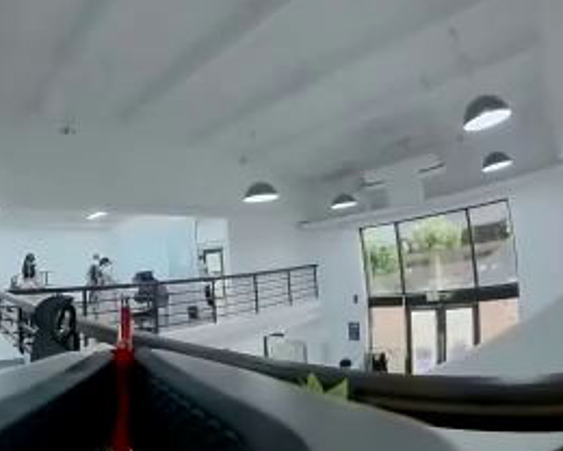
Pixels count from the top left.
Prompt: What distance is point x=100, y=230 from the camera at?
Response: 596 cm

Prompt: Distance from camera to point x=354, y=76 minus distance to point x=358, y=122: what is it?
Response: -139 cm

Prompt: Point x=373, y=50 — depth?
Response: 452 cm

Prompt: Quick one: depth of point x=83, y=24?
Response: 264 cm

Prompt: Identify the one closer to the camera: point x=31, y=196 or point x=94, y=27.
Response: point x=94, y=27

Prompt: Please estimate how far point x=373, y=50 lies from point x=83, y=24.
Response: 381 cm

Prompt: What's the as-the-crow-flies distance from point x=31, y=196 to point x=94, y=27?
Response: 283 cm

